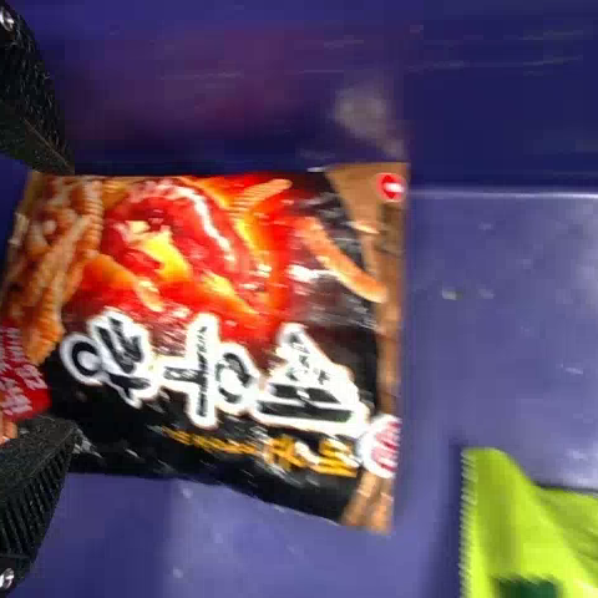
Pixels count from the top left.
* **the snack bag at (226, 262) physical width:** 13.9 cm
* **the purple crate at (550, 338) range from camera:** 22.7 cm
